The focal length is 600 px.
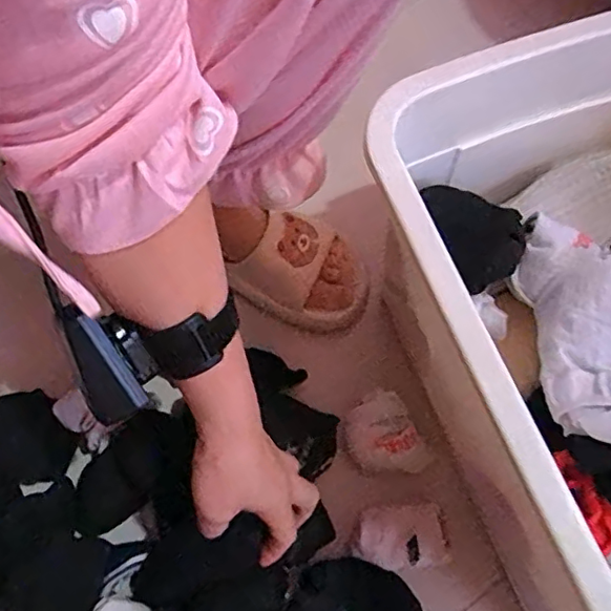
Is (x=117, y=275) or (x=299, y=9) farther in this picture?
(x=117, y=275)

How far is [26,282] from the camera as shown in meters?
0.606

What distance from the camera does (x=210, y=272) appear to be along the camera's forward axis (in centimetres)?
34.1

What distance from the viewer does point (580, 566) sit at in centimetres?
29.1

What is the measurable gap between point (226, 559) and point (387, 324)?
0.888 feet

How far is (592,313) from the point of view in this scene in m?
0.439

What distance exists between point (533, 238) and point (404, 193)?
174mm

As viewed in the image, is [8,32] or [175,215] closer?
[8,32]

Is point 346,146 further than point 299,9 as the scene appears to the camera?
Yes

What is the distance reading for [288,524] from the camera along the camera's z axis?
0.460 meters

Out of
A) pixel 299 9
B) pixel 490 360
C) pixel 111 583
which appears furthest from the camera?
pixel 111 583

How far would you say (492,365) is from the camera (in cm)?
33.2

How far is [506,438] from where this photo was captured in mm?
319

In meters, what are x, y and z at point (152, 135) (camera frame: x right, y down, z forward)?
(-0.068, -0.076, 0.270)

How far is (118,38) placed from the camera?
0.219 meters

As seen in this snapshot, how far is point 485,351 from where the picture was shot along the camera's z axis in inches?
13.25

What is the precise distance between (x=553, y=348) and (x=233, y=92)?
0.976 ft

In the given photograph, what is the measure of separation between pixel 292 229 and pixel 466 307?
0.285m

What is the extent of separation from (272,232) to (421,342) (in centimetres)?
18.4

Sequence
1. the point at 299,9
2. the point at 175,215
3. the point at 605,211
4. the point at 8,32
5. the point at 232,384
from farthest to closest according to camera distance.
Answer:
the point at 605,211 > the point at 232,384 > the point at 175,215 > the point at 299,9 > the point at 8,32

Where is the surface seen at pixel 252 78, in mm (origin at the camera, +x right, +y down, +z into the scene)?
(-24, -103, 274)

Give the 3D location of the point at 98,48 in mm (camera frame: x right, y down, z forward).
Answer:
(-75, -94, 221)

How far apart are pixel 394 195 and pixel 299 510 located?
0.847 feet
